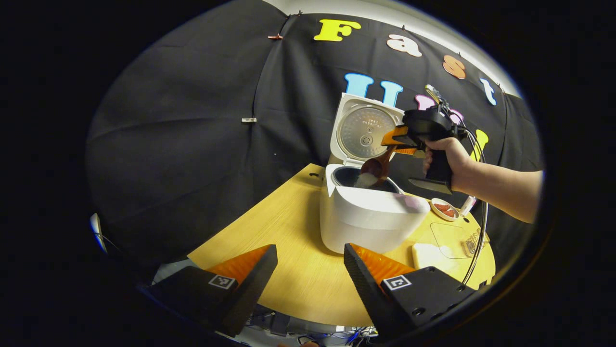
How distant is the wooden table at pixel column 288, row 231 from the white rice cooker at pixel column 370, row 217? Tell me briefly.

Best guess: 23.5 centimetres.

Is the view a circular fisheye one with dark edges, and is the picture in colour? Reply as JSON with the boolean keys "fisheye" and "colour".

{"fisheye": true, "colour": true}

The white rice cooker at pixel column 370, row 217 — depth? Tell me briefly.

It's 25.8 centimetres away.

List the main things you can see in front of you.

Rice cooker, wooden table, hand-held gripper, person's arm, black curtain, colourful letters

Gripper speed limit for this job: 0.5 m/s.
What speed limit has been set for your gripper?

The gripper speed limit is 0.5 m/s.

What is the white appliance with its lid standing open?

A rice cooker

